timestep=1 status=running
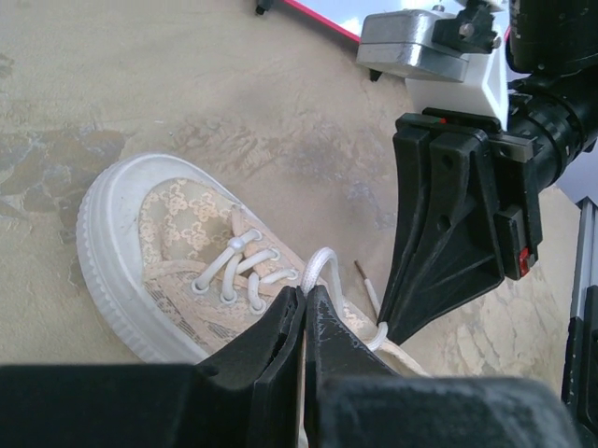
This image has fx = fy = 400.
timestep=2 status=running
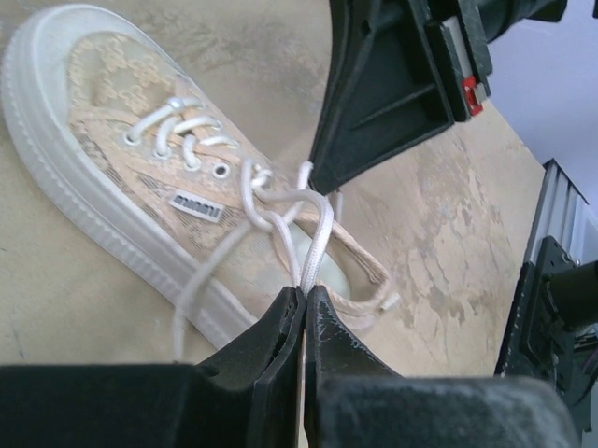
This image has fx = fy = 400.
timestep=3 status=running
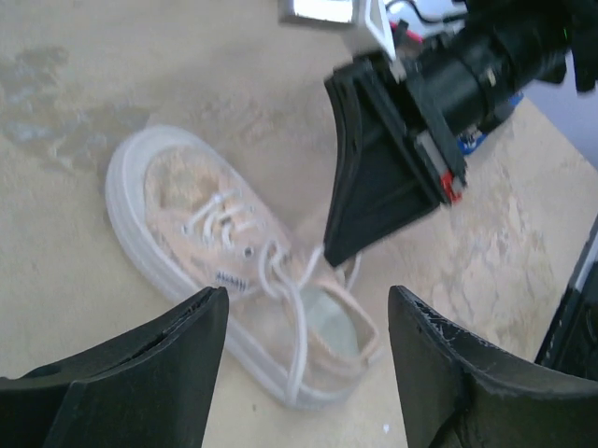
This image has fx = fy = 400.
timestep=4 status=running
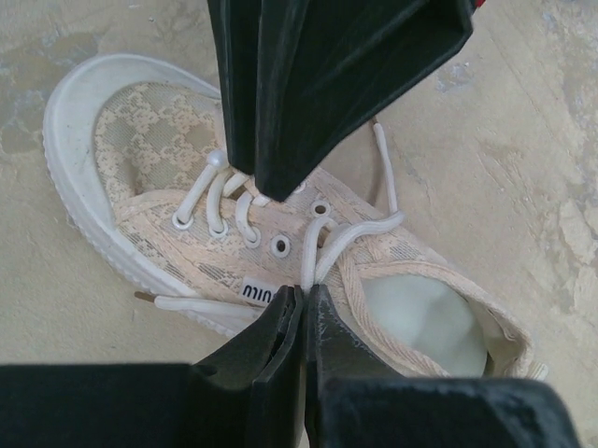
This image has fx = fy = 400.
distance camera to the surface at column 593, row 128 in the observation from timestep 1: 0.222 meters
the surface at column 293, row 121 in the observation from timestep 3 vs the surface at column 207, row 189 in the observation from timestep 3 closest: the surface at column 207, row 189 in the observation from timestep 3
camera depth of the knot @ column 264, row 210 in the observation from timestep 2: 0.198 meters
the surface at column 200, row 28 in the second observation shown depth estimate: 0.331 meters
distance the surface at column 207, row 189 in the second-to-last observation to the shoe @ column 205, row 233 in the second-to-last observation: 0.046 meters
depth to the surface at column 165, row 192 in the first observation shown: 0.227 meters
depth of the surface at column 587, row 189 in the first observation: 0.610 meters
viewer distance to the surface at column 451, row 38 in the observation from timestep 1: 0.165 meters
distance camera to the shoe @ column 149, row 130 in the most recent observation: 0.187 meters
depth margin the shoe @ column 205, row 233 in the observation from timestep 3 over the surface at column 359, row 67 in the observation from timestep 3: 0.062 meters
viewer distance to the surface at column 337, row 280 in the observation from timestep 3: 0.286 meters
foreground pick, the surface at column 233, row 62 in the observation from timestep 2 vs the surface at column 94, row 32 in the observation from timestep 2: the surface at column 94, row 32 in the observation from timestep 2
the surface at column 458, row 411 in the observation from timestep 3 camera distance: 0.071 meters
